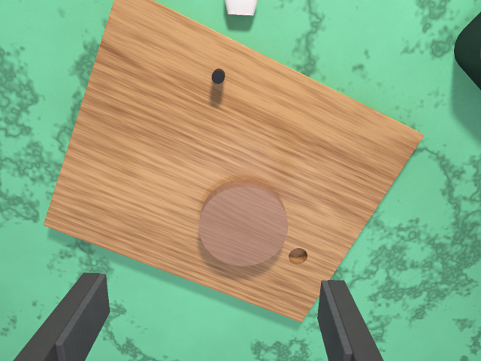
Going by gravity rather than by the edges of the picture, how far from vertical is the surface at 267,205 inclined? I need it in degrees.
about 90 degrees
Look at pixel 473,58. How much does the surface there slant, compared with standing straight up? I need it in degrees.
about 0 degrees
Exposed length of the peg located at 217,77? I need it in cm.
about 1 centimetre
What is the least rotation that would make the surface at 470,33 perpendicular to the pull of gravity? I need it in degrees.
about 90 degrees
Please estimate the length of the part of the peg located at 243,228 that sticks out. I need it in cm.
about 1 centimetre
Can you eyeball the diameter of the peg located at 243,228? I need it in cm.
about 5 centimetres
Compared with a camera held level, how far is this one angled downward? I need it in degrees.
about 69 degrees
